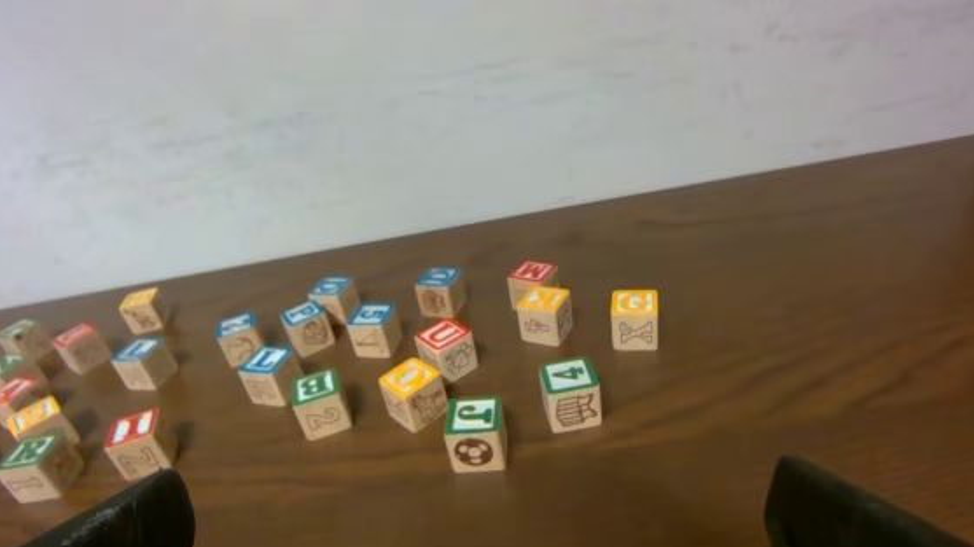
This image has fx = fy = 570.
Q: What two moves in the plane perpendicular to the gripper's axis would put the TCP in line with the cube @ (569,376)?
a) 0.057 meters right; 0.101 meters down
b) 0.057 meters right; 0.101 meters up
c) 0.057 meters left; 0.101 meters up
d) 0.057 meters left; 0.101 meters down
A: a
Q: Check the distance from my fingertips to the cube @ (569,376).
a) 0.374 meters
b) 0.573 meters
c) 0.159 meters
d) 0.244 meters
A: d
